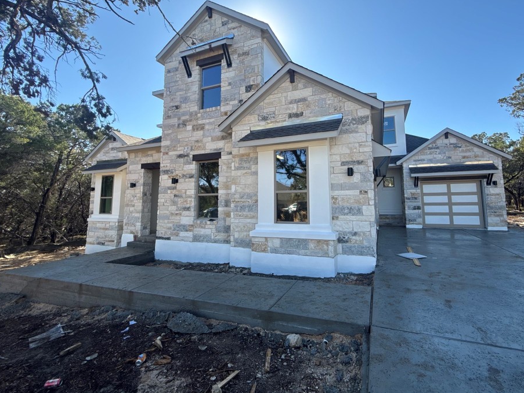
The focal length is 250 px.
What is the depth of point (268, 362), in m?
2.709
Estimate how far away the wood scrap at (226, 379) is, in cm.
245.1
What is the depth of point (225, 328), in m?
3.475
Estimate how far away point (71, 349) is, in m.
3.312
